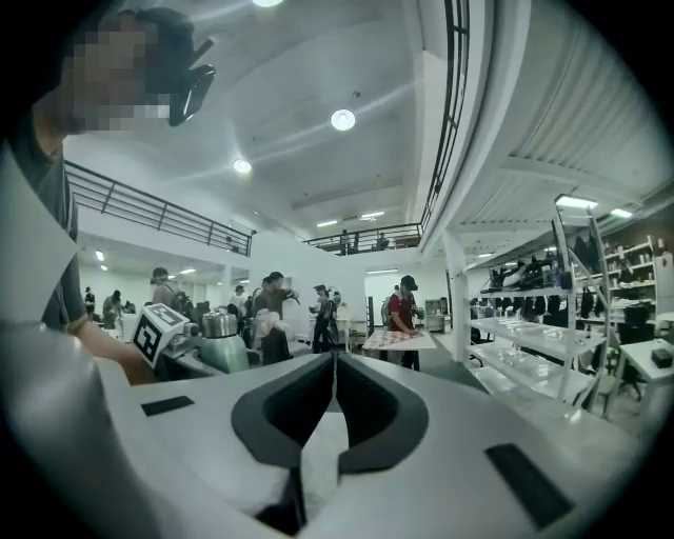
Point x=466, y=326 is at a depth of 213.9 centimeters.
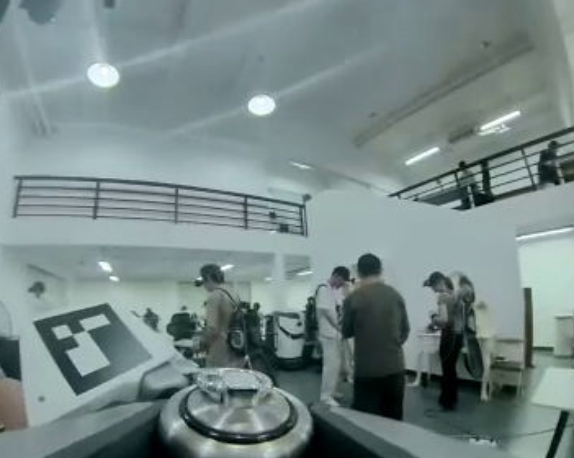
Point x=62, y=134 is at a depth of 366.5 centimeters.
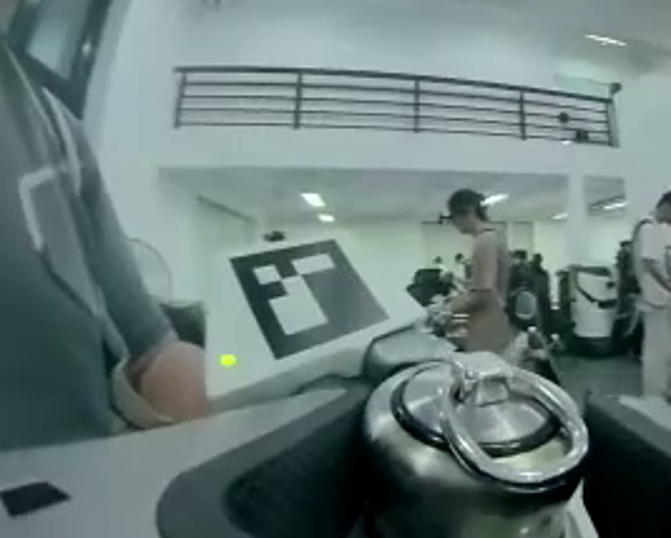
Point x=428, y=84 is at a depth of 450.5 centimeters.
